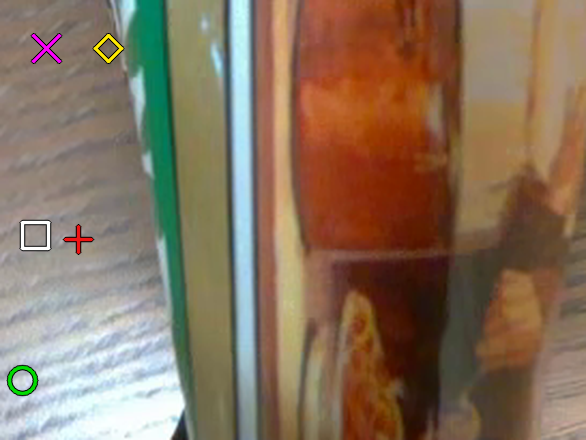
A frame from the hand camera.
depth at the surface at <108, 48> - 11.5 cm
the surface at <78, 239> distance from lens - 12.0 cm
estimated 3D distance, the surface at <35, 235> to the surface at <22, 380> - 2.5 cm
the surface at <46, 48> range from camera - 11.6 cm
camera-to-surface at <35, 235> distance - 12.1 cm
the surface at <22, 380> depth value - 12.5 cm
